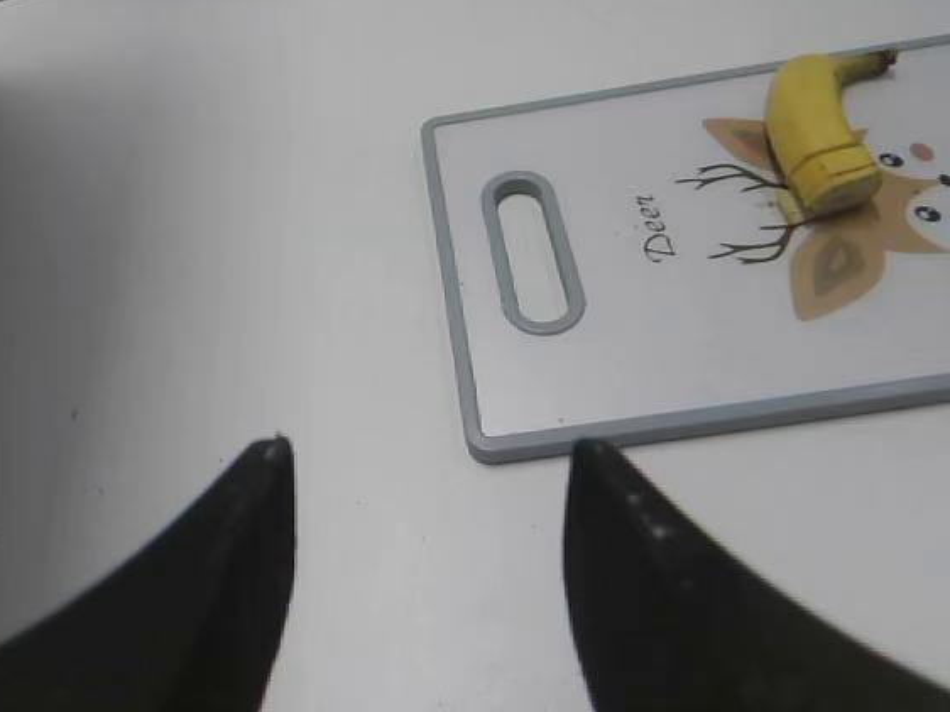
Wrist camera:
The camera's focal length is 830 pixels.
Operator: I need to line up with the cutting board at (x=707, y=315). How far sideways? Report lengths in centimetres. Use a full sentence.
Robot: Centering the tool tip on the cutting board at (x=707, y=315) calls for a sideways translation of 13.3 centimetres to the right.
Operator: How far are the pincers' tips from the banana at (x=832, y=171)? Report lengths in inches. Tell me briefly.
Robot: The banana at (x=832, y=171) lies roughly 13.8 inches from the fingertips.
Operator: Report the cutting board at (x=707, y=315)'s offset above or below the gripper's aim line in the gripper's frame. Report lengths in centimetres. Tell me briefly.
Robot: It's 7.9 centimetres down.
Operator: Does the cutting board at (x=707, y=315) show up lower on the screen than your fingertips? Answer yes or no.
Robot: No.
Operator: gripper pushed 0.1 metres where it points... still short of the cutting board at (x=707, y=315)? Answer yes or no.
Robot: yes
